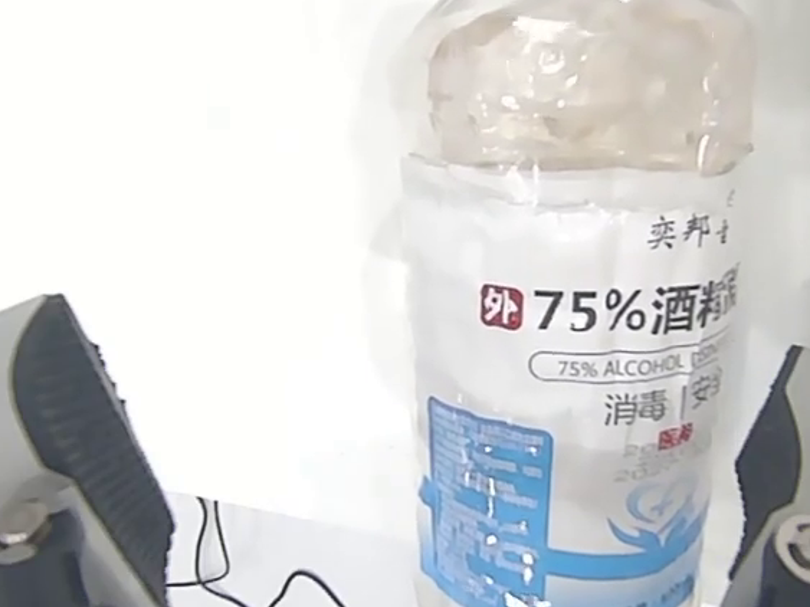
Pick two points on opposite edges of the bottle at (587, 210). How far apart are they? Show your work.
Actual size: about 5.0 cm
Edge pixels: (405, 204), (740, 216)
Size in pixels = sqrt((740 - 405)^2 + (216 - 204)^2) = 335 px
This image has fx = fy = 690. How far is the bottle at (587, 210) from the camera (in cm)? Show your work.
Distance = focal length * actual size / size in pixels = 690 * 5.0 / 335 = 10.3 cm
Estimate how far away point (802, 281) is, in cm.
15.4
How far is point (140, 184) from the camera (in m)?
0.20
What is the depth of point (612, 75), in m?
0.10
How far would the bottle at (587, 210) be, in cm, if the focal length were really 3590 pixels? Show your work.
Distance = focal length * actual size / size in pixels = 3590 * 5.0 / 335 = 53.6 cm
